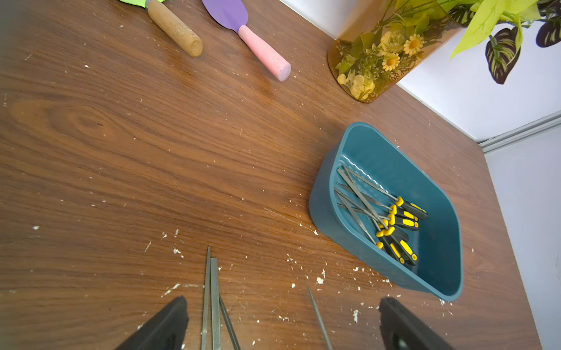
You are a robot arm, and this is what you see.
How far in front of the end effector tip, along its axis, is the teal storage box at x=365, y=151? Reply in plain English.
25.6 cm from the fingertips.
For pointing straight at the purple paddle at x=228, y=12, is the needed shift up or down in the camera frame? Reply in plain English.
The answer is up.
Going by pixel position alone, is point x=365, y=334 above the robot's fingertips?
No.
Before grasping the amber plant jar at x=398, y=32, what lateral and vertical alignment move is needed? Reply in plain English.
Move the gripper 18.1 cm right and 15.5 cm up.
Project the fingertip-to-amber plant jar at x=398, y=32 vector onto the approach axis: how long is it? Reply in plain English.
31.1 cm forward.
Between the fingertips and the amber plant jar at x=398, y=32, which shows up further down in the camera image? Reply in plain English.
In the camera image, the fingertips appear further down.
